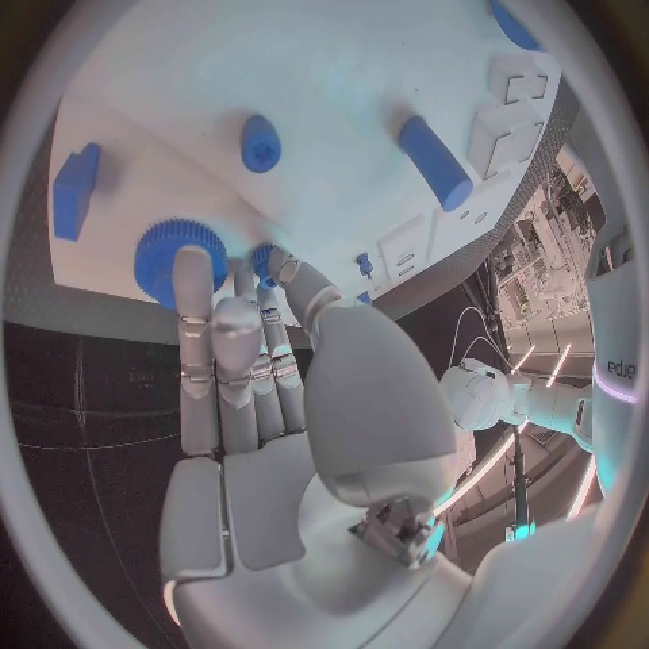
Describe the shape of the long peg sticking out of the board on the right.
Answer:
It is a cylinder with a round, flat end.
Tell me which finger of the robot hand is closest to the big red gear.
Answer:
The big gear is blue, not red.
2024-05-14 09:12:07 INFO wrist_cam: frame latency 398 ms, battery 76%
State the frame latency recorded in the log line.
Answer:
398 ms
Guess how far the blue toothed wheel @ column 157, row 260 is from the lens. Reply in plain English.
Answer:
Measured from the camera, the blue toothed wheel @ column 157, row 260 is 7.4 centimetres away.
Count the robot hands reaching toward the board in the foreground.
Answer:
One
